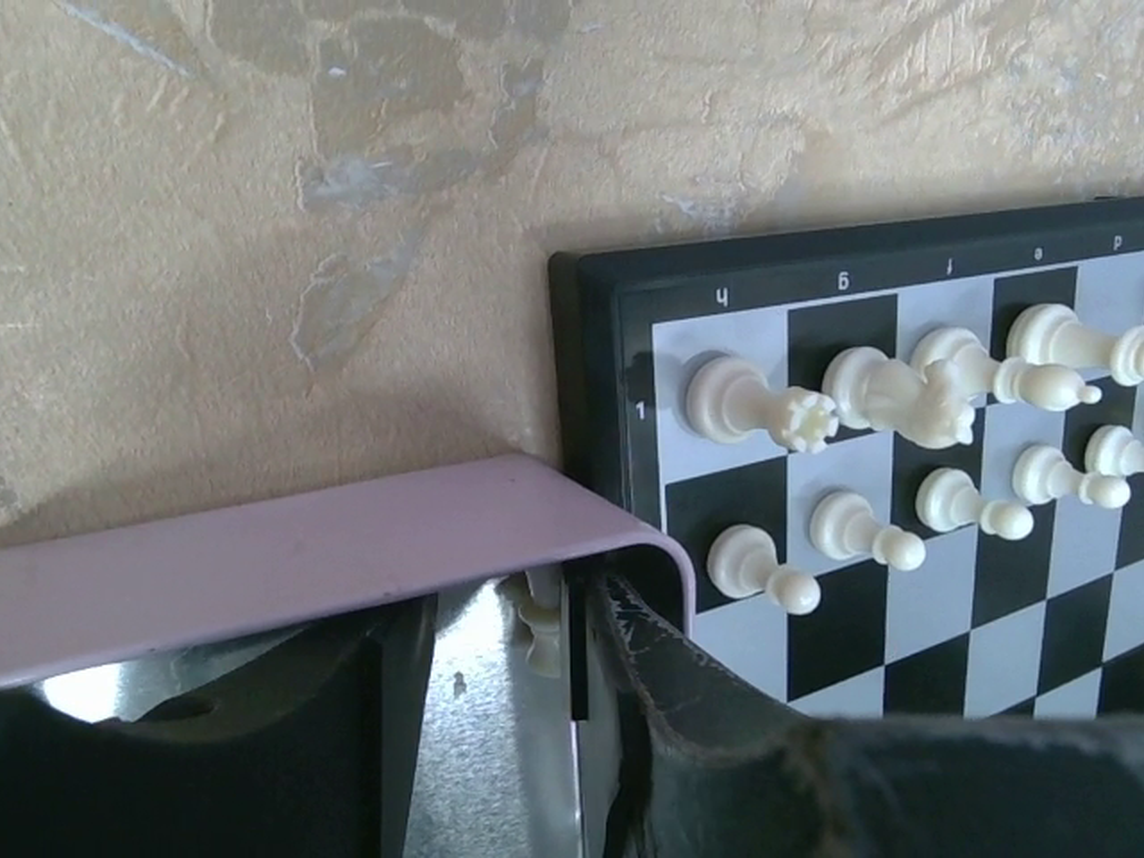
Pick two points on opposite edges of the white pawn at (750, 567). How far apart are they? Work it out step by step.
Real size ~ 2.3 cm
Endpoints: (718, 537), (798, 614)
Size in pixels = sqrt((798 - 718)**2 + (614 - 537)**2) = 111 px
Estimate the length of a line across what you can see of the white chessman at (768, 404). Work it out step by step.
Real size ~ 2.9 cm
Endpoints: (686, 395), (834, 412)
Size in pixels = sqrt((834 - 686)**2 + (412 - 395)**2) = 149 px
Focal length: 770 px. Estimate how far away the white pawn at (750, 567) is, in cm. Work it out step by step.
Depth = focal length * real size / size in pixels = 770 * 2.3 / 111 = 16.0 cm
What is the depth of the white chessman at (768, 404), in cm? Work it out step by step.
Depth = focal length * real size / size in pixels = 770 * 2.9 / 149 = 15.0 cm
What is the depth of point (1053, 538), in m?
0.216
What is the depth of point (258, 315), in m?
0.134
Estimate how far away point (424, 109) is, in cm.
13.8
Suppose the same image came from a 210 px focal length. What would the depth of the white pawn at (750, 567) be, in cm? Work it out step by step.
Depth = focal length * real size / size in pixels = 210 * 2.3 / 111 = 4.4 cm
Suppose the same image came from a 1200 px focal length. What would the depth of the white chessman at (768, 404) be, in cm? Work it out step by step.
Depth = focal length * real size / size in pixels = 1200 * 2.9 / 149 = 23.4 cm
